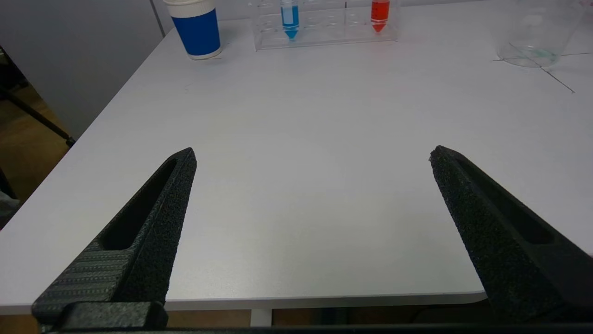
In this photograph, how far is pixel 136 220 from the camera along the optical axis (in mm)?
86

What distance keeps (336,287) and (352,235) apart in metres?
0.047

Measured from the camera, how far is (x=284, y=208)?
276mm

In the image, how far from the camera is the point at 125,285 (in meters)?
0.068

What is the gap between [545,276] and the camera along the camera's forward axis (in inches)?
2.54

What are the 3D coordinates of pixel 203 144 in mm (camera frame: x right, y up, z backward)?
(-107, 24, -354)

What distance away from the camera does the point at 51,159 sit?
1.624m

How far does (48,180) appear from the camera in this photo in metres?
0.334

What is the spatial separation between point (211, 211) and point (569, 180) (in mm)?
333

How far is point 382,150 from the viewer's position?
321 mm

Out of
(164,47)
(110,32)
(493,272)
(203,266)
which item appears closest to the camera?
(493,272)

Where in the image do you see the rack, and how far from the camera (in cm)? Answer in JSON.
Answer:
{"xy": [324, 23], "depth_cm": 56.4}

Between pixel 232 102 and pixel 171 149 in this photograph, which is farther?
pixel 232 102

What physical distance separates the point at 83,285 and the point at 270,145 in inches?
11.07

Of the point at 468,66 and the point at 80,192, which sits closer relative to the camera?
the point at 80,192

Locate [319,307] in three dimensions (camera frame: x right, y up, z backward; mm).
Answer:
(19, -105, -219)

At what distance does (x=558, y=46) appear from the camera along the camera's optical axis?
0.430 metres

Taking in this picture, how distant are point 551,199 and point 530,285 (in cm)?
25.8
